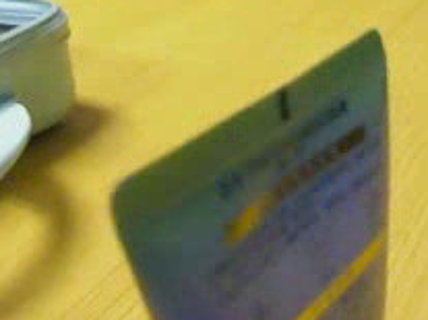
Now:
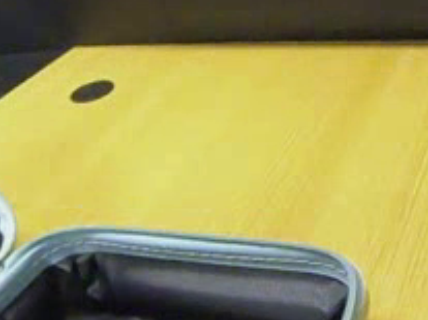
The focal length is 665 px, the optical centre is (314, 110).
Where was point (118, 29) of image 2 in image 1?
out of view
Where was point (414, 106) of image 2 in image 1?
out of view
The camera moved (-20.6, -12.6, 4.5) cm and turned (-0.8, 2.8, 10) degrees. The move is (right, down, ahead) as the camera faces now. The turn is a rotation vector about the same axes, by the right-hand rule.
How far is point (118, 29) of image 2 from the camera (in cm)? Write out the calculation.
In image 1: out of view, so can't triangulate
Depth by eye ≈ 79.5 cm
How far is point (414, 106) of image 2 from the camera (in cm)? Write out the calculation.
In image 1: out of view, so can't triangulate
Depth by eye ≈ 60.8 cm
